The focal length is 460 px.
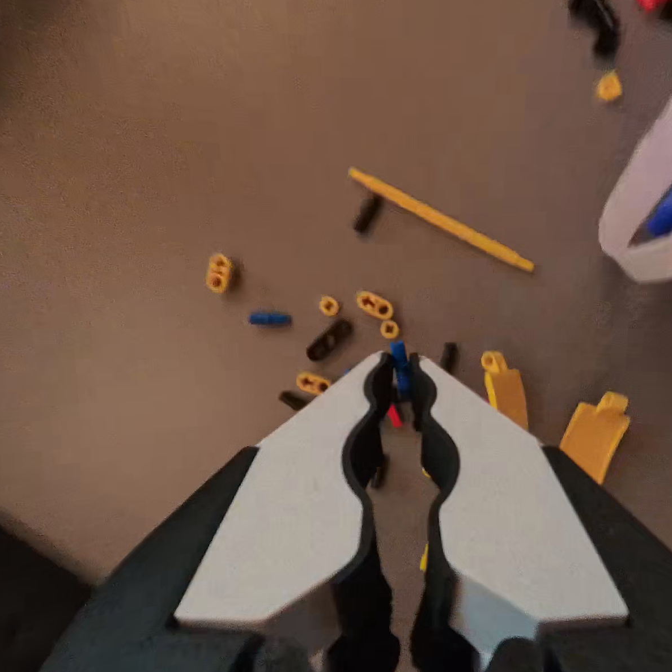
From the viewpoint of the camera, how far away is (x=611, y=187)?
19.2 centimetres

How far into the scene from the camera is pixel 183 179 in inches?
8.59

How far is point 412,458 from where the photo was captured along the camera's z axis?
0.666ft

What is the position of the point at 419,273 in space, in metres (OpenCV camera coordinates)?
(0.038, -0.025, 0.204)

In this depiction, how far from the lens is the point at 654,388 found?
0.187 metres

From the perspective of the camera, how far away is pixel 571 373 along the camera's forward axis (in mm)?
193

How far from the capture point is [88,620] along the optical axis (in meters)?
0.064

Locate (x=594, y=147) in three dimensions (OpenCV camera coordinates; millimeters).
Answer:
(111, -78, 193)

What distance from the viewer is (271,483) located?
86 millimetres

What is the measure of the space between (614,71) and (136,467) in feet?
0.885

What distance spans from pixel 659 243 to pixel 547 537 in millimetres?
125

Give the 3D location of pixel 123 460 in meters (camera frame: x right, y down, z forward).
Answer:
(-0.096, 0.061, 0.222)

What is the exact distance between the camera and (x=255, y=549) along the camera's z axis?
72 millimetres

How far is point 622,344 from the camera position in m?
0.190
